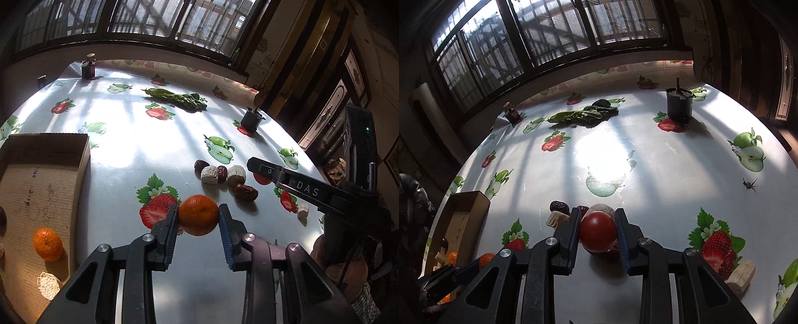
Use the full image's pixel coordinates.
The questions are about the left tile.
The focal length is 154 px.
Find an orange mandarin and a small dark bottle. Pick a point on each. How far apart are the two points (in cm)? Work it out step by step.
Orange mandarin: pixel (198, 215), depth ≈ 10.6 cm
Small dark bottle: pixel (88, 68), depth ≈ 35.9 cm
Offset in the image plane ≈ 56.6 cm
Depth offset = 35.9 − 10.6 = 25.3 cm
Total distance = √(offset in the image plane² + depth offset²) = √(56.6² + 25.3²) = 62.0 cm
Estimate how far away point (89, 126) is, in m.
0.238
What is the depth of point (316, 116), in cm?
187.4
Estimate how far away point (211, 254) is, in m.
0.170
